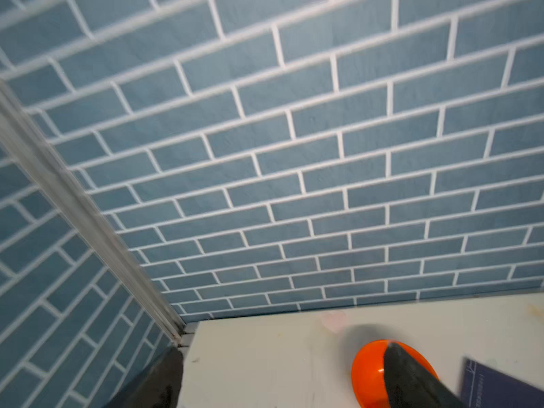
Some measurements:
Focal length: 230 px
[request] The spot at pixel (146, 137) is how far from the camera? No need to be exact. Say it as you would aloud.
[reply] Thirty-five centimetres
[request] Estimate depth: the spot at pixel (14, 71). No need to be exact. Say it as you would aloud.
[reply] Thirty-two centimetres
[request] Determine the distance from the spot at pixel (14, 71) to the spot at pixel (356, 392). No need to be exact. Say it as you would aloud.
[reply] Sixty-two centimetres
[request] How far is the spot at pixel (179, 92) from where the picture was taken? No need to be exact. Say it as you would aloud.
[reply] Thirty-one centimetres
[request] Tell me if the spot at pixel (168, 346) is nearer to the camera than 100 centimetres. (Y/N)
[reply] Y
